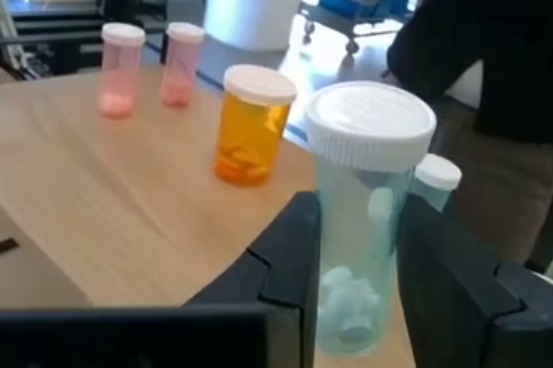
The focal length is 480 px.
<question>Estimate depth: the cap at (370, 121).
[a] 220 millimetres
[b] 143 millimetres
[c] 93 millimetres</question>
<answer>c</answer>
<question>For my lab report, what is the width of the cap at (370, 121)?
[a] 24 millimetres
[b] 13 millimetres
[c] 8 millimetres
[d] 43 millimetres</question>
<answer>a</answer>
